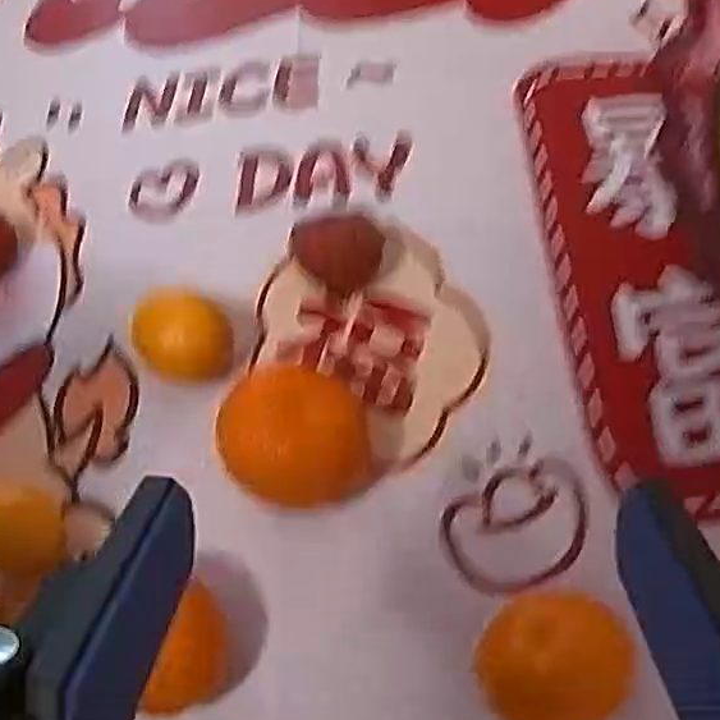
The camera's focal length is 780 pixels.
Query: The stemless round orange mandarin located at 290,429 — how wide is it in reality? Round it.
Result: Just about 4 cm.
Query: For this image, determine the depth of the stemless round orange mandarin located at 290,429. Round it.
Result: 21 cm or so.
